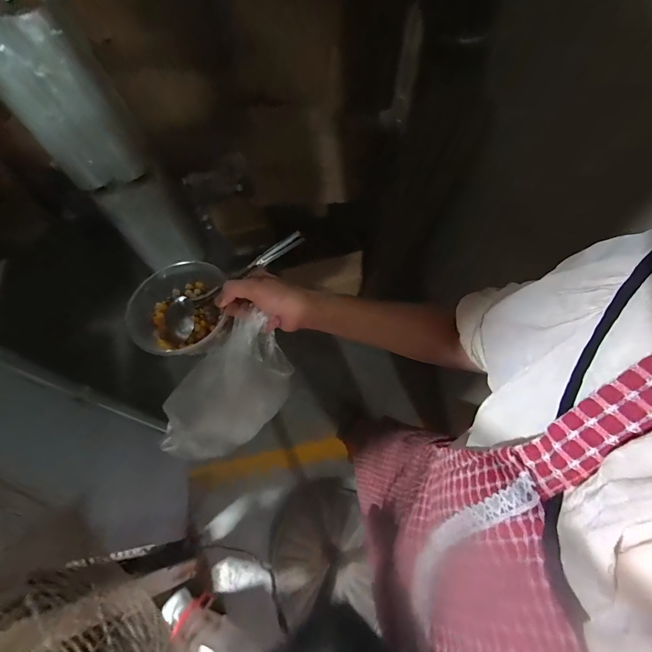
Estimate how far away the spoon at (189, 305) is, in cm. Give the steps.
Edge pixels: (169, 340), (298, 231)
Physical size across the view ~ 22.8 cm
Apparent size = sqrt((298 - 169)**2 + (340 - 231)**2) = 169 px
Focal length ~ 330 px
Depth = focal length * physical size / apparent size = 330 * 22.8 / 169 = 44.5 cm
